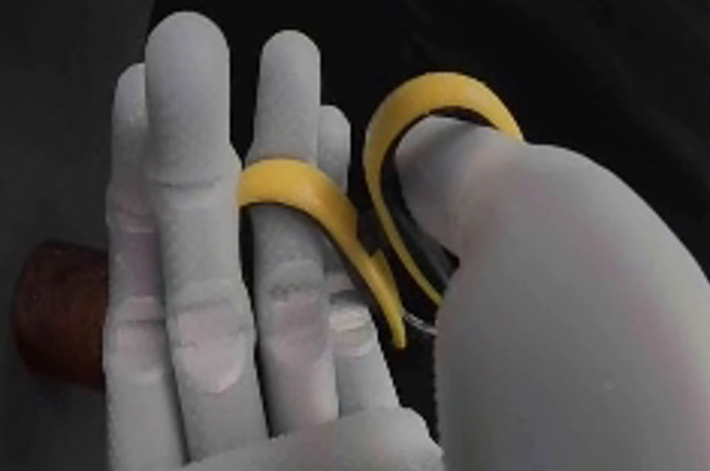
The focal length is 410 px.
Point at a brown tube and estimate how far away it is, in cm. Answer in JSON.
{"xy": [58, 303], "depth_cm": 20.2}
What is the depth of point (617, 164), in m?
0.879
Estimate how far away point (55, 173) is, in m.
0.235
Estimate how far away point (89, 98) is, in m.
0.268
